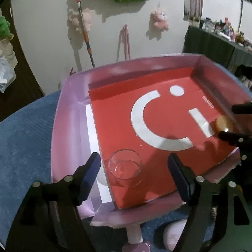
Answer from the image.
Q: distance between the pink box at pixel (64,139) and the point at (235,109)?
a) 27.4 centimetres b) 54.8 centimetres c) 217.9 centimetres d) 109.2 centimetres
a) 27.4 centimetres
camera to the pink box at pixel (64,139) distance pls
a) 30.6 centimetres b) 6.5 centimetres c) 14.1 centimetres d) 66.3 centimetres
c) 14.1 centimetres
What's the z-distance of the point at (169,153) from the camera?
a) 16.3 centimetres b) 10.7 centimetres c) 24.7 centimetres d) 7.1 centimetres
a) 16.3 centimetres
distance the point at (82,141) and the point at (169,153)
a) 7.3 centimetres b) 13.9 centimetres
b) 13.9 centimetres
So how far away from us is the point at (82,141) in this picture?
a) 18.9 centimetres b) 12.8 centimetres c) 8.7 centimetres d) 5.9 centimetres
a) 18.9 centimetres
